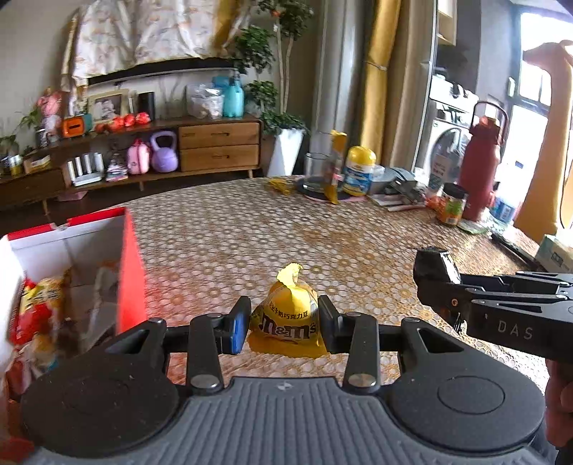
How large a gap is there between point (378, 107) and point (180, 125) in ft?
3.963

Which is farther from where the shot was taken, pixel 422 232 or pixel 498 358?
pixel 422 232

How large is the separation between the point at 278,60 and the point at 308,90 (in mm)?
305

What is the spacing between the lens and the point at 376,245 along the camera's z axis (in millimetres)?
435

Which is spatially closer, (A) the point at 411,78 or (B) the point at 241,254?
(B) the point at 241,254

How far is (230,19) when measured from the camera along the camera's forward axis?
127.0 cm

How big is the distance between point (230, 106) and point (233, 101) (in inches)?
1.36

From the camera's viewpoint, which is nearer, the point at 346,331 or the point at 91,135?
the point at 346,331

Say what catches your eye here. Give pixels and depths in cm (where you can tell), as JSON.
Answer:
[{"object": "red box", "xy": [131, 272]}, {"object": "glass", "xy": [315, 168]}, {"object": "yellow-capped bottle", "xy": [360, 170], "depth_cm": 55.3}, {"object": "tall red flask", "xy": [482, 165], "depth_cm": 48.8}, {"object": "small jar", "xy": [452, 204], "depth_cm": 49.0}]

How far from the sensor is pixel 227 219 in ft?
1.567

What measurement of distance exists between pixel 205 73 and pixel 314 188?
1501 millimetres

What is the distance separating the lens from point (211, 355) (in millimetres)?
72

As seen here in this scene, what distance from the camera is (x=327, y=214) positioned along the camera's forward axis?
1.695 feet

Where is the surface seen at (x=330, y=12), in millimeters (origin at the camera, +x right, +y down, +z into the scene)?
(288, -1418, 1214)

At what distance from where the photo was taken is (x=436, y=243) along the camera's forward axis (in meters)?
0.455

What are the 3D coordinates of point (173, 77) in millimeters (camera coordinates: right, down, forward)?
(-752, -1102, 1474)

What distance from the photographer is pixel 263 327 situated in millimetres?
130

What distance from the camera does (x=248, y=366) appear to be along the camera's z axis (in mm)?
242
